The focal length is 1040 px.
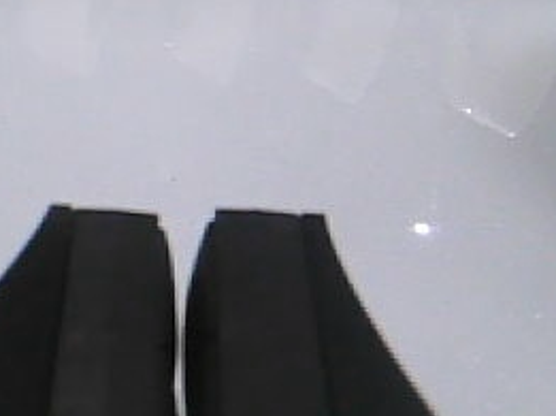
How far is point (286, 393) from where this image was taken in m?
0.088

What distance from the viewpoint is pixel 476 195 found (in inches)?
17.78

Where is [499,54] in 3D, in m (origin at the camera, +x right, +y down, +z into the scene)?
(0.117, -0.082, 0.562)

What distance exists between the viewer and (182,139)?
479 mm

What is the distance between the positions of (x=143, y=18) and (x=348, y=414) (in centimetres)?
51.9

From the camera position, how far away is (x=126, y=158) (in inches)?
18.24

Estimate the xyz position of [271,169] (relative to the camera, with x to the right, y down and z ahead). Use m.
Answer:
(-0.003, -0.017, 0.460)

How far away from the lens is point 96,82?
0.521 m

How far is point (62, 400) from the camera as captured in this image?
0.084 m

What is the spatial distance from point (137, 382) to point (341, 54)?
479mm

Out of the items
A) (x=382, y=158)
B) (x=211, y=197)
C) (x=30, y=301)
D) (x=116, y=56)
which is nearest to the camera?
(x=30, y=301)

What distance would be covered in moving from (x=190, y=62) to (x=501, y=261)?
20.5cm

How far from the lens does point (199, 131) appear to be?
48.5cm

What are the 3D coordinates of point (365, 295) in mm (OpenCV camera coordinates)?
(31, 31, 395)

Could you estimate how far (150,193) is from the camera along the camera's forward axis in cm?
44.3

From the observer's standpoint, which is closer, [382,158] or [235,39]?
[382,158]

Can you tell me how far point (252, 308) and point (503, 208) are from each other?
36.0 centimetres

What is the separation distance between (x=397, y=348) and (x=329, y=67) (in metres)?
0.209

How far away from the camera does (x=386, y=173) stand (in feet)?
1.518

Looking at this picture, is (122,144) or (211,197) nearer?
(211,197)

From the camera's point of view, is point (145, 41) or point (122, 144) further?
point (145, 41)

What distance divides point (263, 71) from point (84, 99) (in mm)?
94

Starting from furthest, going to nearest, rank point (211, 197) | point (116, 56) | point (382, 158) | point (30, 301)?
point (116, 56)
point (382, 158)
point (211, 197)
point (30, 301)
